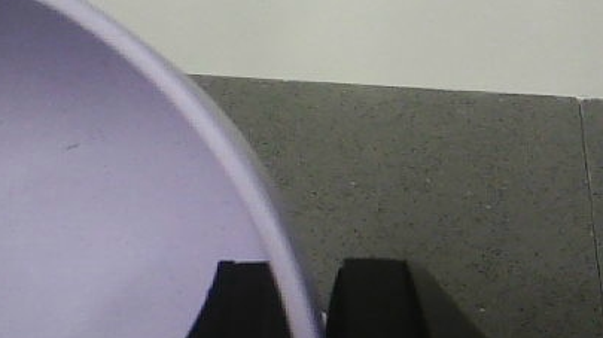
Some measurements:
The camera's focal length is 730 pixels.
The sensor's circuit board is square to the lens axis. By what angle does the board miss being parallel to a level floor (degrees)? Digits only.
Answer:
50
